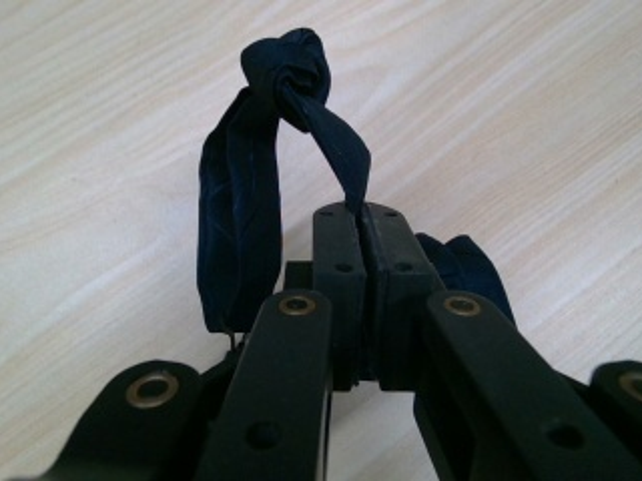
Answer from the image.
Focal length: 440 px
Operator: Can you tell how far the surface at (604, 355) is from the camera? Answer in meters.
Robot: 0.176 meters from the camera.
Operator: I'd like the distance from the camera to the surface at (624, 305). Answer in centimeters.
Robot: Close to 18.0 centimeters.
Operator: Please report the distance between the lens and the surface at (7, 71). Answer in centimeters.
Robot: Depth: 20.3 centimeters.
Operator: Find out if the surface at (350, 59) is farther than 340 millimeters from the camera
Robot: No.
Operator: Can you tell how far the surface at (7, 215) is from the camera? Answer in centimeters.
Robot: That's 18.9 centimeters.
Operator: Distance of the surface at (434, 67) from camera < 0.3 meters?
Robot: Yes.
